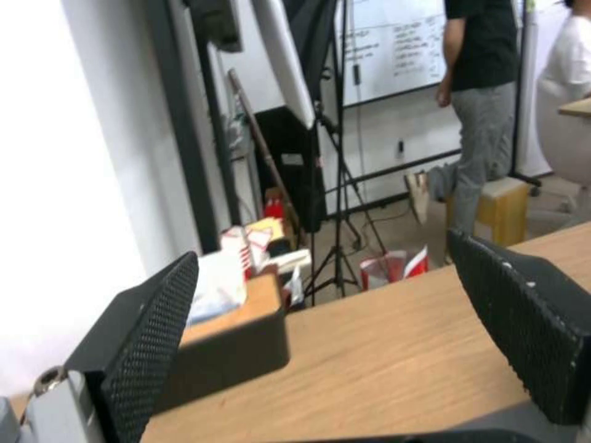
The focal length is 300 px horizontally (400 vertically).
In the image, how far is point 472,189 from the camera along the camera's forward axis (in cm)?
158.4

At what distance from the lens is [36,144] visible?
0.420 m

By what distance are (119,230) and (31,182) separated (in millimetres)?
123

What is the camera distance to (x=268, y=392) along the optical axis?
43.6 cm

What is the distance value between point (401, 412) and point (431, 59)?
2.470m

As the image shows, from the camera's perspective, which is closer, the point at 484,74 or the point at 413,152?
the point at 484,74

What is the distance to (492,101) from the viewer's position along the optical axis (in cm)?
141.8

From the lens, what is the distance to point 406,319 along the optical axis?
48.5cm

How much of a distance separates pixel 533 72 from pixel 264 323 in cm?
278.7

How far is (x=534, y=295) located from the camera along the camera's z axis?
0.254 feet

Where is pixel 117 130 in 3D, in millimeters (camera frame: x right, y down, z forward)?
(-303, -122, 513)

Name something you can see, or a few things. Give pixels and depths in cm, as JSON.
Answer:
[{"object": "tissue box", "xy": [233, 339], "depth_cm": 43.1}]

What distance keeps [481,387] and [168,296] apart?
0.404m

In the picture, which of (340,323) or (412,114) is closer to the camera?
(340,323)

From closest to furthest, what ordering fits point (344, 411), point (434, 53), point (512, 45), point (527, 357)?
point (527, 357) < point (344, 411) < point (512, 45) < point (434, 53)

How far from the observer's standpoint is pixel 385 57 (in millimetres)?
2289

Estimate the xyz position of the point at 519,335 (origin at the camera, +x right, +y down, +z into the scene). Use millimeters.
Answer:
(62, 23, 83)

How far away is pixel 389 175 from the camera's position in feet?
8.842
